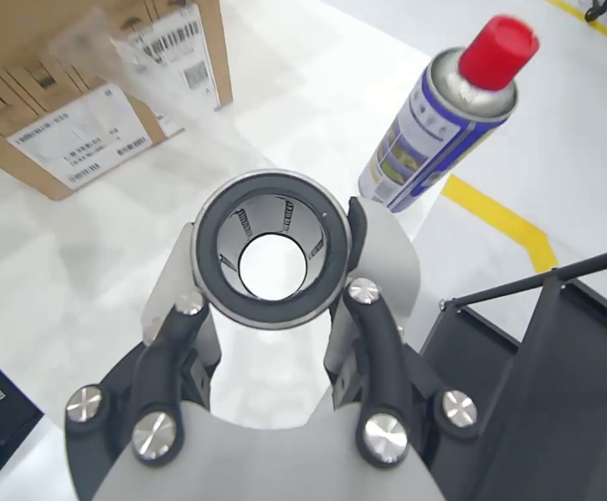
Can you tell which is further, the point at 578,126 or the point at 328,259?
the point at 578,126

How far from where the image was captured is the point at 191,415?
6.4 centimetres

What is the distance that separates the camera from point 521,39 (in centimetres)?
16.1

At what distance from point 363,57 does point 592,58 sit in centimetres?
188.8

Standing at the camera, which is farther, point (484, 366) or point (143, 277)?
point (484, 366)

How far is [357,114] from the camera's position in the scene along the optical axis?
1.204 ft

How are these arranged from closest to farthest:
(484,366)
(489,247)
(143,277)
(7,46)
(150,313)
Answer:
1. (150,313)
2. (7,46)
3. (143,277)
4. (484,366)
5. (489,247)

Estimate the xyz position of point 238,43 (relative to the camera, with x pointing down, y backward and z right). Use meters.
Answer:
(-0.276, -0.380, -0.089)

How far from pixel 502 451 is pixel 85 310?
599 millimetres

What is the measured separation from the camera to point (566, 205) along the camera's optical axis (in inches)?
45.15

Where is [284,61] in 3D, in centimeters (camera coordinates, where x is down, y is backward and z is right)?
(-24.7, -38.0, -2.7)

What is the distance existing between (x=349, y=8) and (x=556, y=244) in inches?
52.42

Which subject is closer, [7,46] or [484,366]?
[7,46]

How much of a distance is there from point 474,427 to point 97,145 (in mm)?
348

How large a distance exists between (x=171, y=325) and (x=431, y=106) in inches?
7.92

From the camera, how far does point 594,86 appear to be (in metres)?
1.39

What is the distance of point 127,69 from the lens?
22.8cm

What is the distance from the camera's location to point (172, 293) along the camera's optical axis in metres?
0.09

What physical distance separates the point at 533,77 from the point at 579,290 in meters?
1.30

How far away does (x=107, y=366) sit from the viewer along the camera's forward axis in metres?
0.28

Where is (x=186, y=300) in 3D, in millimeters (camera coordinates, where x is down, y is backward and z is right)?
(15, -87, -35)

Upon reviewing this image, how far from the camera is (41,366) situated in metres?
0.27

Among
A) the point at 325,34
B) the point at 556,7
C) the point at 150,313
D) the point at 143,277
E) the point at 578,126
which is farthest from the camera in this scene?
the point at 556,7
